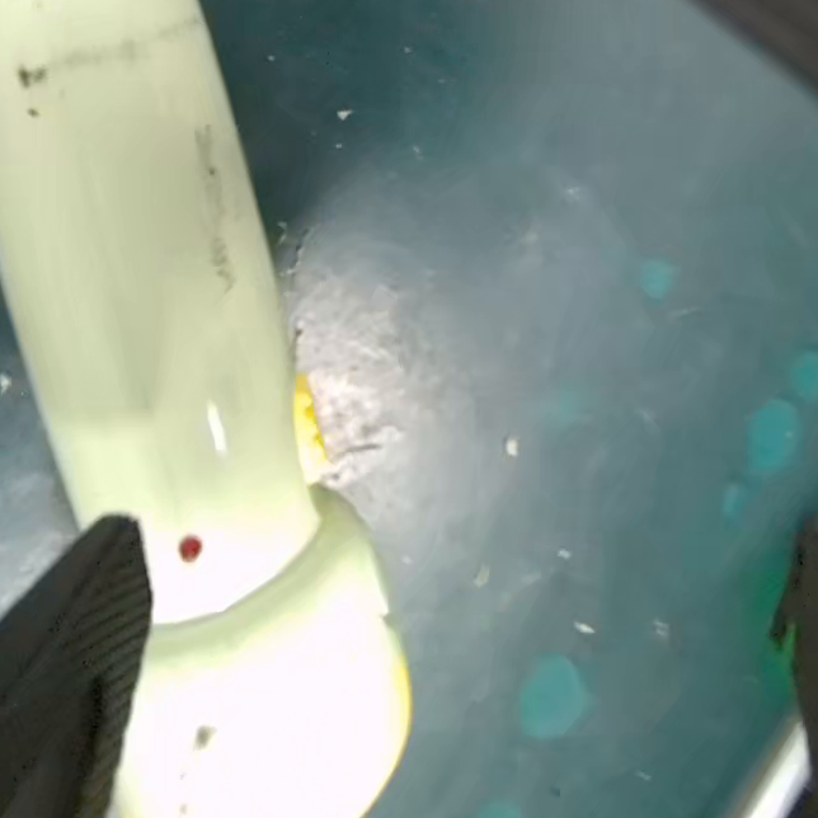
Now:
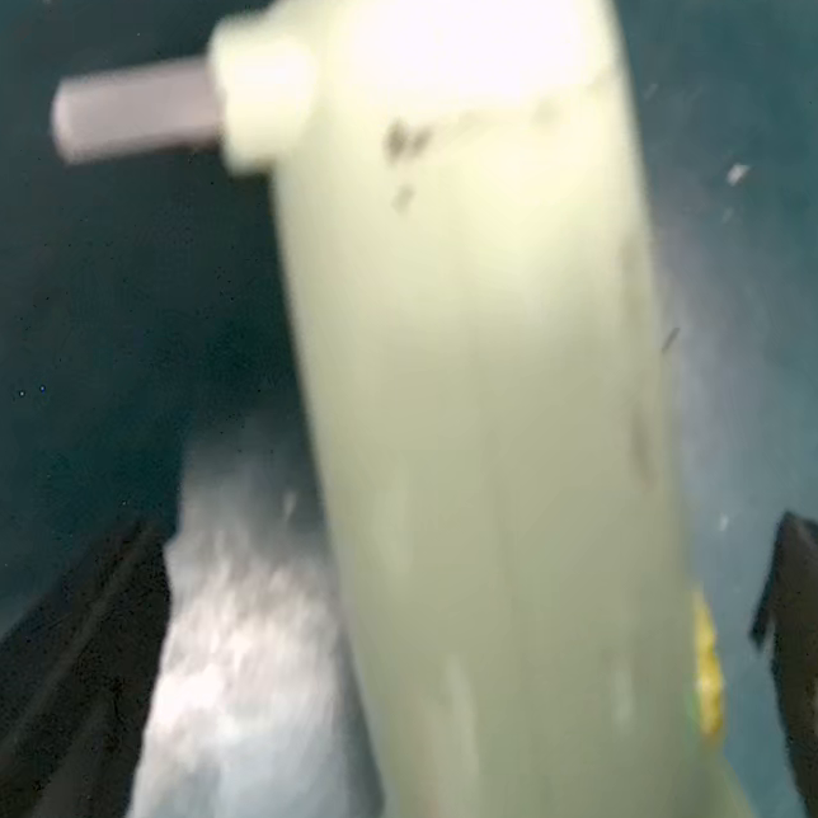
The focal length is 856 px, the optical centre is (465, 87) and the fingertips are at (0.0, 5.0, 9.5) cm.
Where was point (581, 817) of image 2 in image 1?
[200, 506]
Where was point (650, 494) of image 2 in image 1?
[233, 292]
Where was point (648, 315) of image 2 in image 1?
[227, 179]
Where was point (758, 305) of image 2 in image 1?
[369, 208]
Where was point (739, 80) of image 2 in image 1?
[338, 48]
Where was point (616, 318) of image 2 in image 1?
[197, 178]
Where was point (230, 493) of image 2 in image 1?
out of view
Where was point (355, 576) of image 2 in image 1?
[41, 381]
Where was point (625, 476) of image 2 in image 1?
[211, 281]
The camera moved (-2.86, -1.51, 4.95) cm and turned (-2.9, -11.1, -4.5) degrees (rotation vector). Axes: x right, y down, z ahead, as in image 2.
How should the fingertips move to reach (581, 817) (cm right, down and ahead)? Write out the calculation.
Match in image 1: (200, 506)
Lens distortion: small
Without the rotation = (200, 506) rotated by (2.9, 11.1, 4.5) degrees = (349, 423)
Shift in y = 423 - 817 = -394 px
Pixels from centre = 423 - 87 = 336 px
Depth = (focal length * move down - pixels from centre * move ahead) / shift = (856 * (-1.51) - 336 * 4.95) / (-394) = (-1292.56 - 1663.2) / (-394) = -2955.76 / (-394) = 7.5 cm
Right of the camera ≈ 1.0 cm
Down from the camera ≈ 6.0 cm
Offset = (right, down, depth) - fingertips = (1.0, 6.0, 7.5) - (0.0, 5.0, 9.5) = (1.0, 1.0, -2.0) cm
Between the fingers? yes
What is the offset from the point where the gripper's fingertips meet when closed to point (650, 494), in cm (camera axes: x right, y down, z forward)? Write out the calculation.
Match in image 1: (233, 292)
Lens distortion: small
Without the rotation = (233, 292) rotated by (2.9, 11.1, 4.5) degrees = (393, 229)
Shift in y = 229 - 494 = -265 px
Pixels from centre = 229 - 87 = 142 px
Depth = (focal length * move down - pixels from centre * move ahead) / shift = (856 * (-1.51) - 142 * 4.95) / (-265) = (-1292.56 - 702.9) / (-265) = -1995.46 / (-265) = 7.5 cm
Right of the camera ≈ 1.6 cm
Down from the camera ≈ 3.4 cm
Offset = (right, down, depth) - fingertips = (1.6, 3.4, 7.5) - (0.0, 5.0, 9.5) = (1.6, -1.6, -2.0) cm
Between the fingers? no
